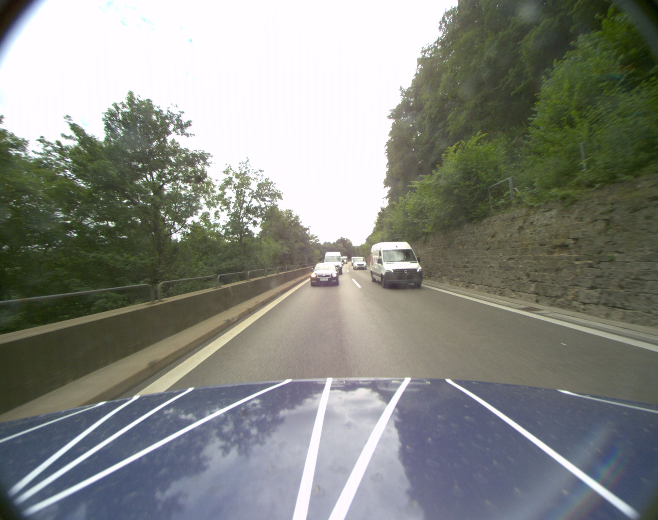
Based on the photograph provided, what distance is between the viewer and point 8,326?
5.94m

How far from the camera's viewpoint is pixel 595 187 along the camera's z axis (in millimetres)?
6295

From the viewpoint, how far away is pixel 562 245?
648 centimetres

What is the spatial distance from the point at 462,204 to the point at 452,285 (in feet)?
13.3

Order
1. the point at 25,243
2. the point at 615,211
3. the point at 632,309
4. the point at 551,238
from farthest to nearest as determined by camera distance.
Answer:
the point at 25,243 → the point at 551,238 → the point at 615,211 → the point at 632,309

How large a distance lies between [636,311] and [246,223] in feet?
73.4

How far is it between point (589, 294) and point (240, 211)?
72.0ft

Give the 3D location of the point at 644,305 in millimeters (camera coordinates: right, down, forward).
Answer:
(6185, 849, 4553)

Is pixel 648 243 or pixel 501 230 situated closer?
pixel 648 243

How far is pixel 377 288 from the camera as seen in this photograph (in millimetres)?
12958

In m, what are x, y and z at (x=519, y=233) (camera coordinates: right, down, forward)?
(6.74, -1.04, 8.23)

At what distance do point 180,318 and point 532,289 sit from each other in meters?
9.67

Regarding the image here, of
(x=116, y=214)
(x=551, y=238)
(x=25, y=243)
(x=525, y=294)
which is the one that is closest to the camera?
(x=551, y=238)

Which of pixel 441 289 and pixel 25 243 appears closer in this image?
pixel 25 243

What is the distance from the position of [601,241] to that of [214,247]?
75.5 ft

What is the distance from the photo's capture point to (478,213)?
10368mm

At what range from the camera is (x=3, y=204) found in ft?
22.5

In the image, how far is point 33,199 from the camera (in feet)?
21.8

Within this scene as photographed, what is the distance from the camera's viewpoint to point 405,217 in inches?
760

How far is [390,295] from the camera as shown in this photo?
10433mm

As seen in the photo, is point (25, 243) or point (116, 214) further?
point (116, 214)

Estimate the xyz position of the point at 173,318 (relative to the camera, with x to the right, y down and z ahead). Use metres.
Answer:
(-3.27, 1.16, 4.80)

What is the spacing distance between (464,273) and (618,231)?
588 centimetres
